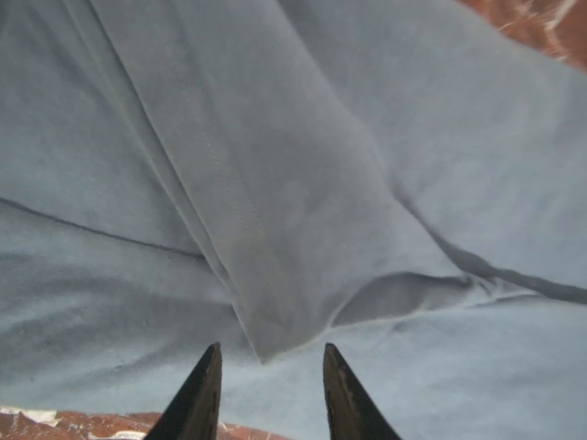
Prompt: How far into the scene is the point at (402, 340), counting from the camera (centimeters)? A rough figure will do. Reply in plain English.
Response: Approximately 14 cm.

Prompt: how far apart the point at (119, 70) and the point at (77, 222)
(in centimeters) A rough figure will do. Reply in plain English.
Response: That's roughly 6 cm.

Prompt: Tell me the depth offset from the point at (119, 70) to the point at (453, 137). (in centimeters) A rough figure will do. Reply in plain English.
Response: The gap is 3 cm.

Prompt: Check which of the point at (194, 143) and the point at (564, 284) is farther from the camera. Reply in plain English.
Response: Probably the point at (564, 284).

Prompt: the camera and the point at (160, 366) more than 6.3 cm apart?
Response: Yes

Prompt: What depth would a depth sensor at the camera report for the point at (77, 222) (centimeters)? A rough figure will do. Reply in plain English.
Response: Approximately 10 cm.

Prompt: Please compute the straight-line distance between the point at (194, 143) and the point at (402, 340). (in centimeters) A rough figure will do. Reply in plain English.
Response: Straight line: 14 cm.

